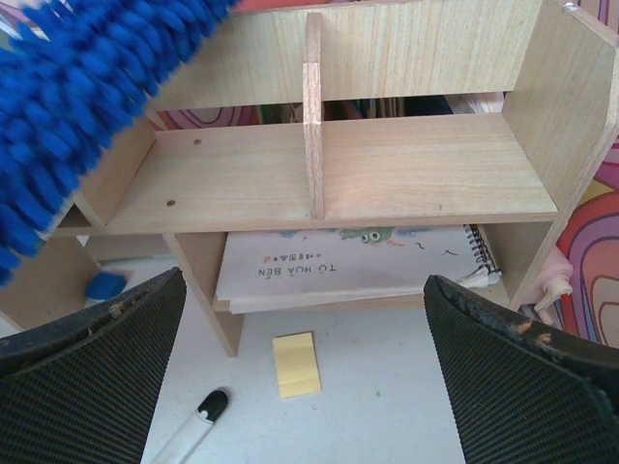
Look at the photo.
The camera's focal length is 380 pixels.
Operator: Say whether the arm needs to shift left or right to align with the marker at [196, 427]. Tell me briefly.
Robot: Left.
Operator: Fingertip proximity: the bookshelf at [513, 171] or the divider at [312, 99]? Answer in a sentence.
Robot: The divider — that one's closer.
Operator: Distance, please: fingertips to the yellow sticky note at [295, 355]. [inches] Tell me briefly.
Robot: About 14.4 inches straight-line.
Operator: Can you tell how far the marker at [196, 427] is from the camera (inches)? Tell me briefly.
Robot: 17.0 inches, roughly.
